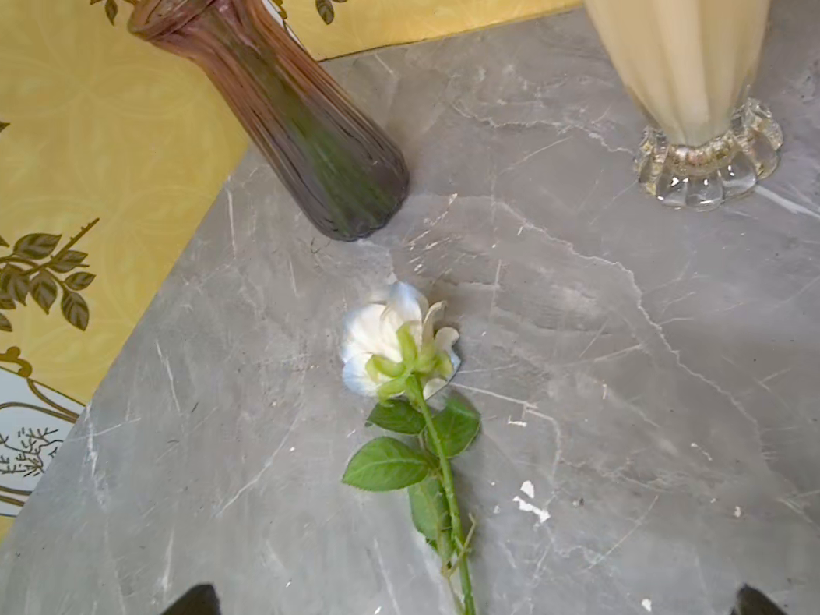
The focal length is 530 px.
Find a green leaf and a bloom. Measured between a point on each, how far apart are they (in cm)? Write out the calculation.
Green leaf: at (388, 465), depth: about 30.8 cm
Bloom: at (398, 345), depth: about 34.1 cm
Gap across the image: about 6.4 cm
Depth gap = 34.1 - 30.8 = 3.3 cm
Total distance = sqrt(gap across the image^2 + depth gap^2) = sqrt(6.4^2 + 3.3^2) = 7.2 cm
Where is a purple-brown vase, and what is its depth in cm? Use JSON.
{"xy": [336, 160], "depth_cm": 42.7}
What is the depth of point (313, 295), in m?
0.481
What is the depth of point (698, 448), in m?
0.275
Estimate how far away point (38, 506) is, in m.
0.513
